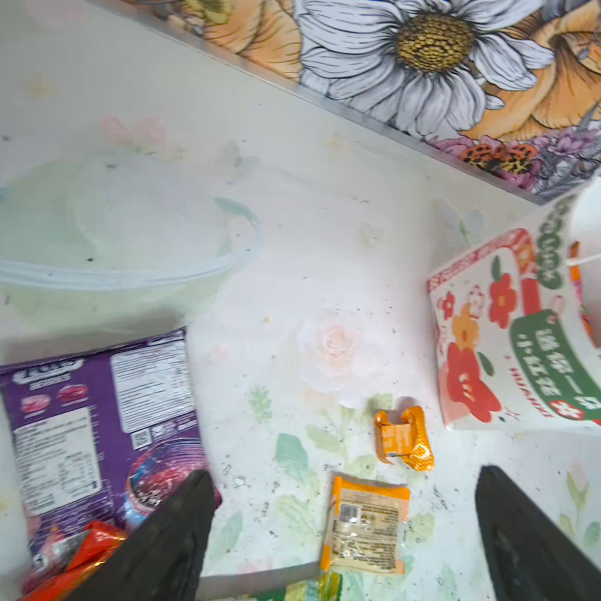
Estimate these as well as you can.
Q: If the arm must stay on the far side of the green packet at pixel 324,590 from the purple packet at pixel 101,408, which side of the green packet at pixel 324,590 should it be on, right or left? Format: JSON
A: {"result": "right"}
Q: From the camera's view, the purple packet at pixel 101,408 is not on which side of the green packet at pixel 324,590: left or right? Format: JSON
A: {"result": "right"}
